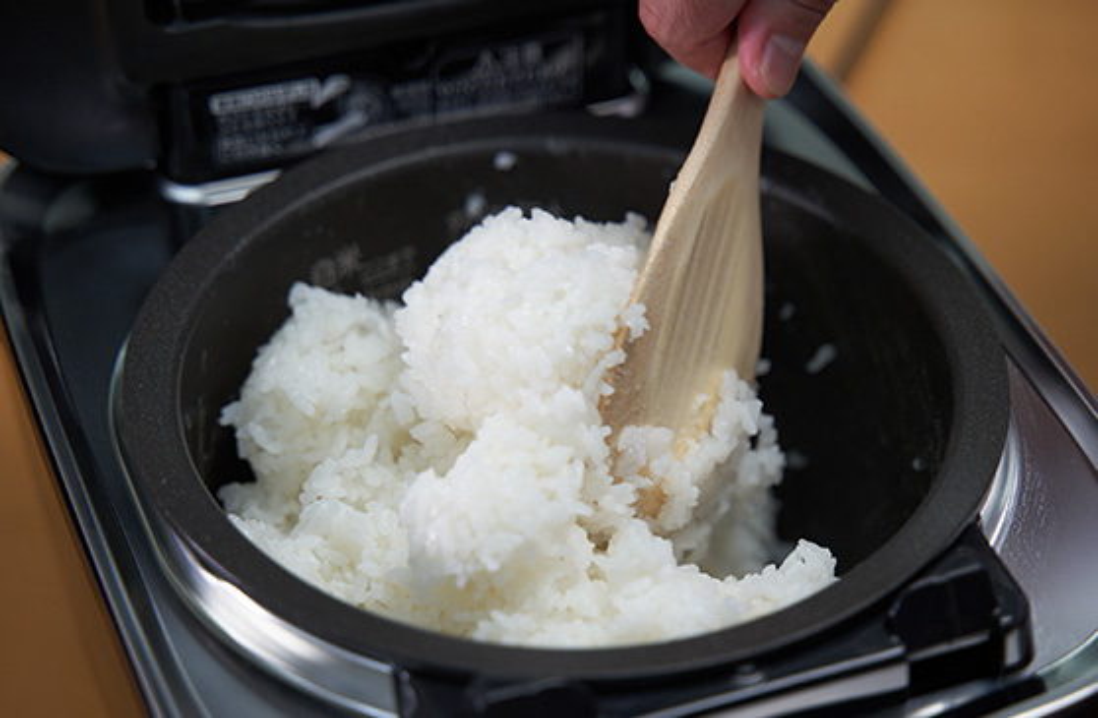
Query: What would a ruler say the warning label @ 390,97 is, lengthwise (millimeters)?
Result: Around 112mm.
Query: Tell me the distance from the viewpoint to the wooden rice paddle @ 699,280. Report lengths in millimeters.
Result: Around 535mm.
